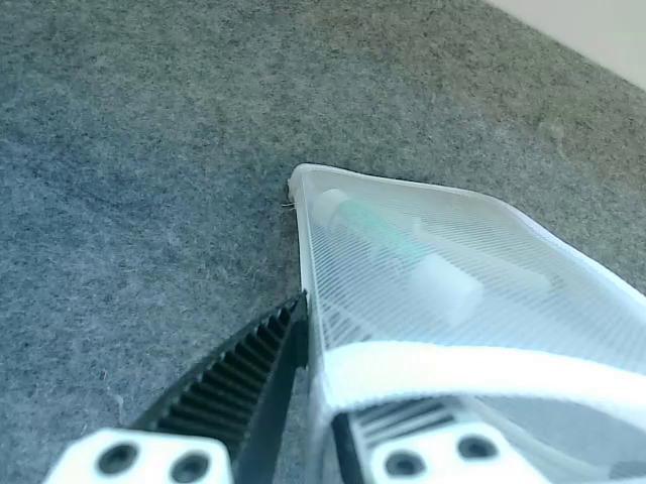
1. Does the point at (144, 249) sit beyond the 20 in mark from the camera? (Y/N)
N
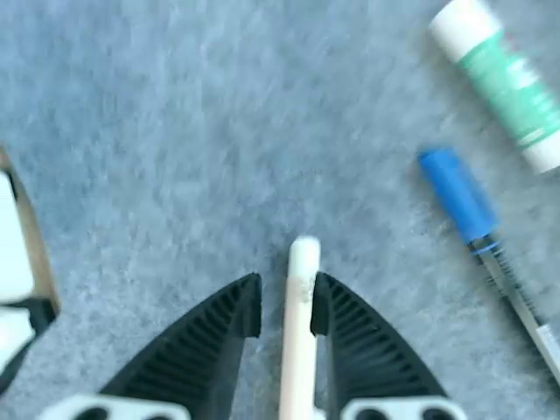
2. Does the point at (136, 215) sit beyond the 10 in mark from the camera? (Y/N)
N
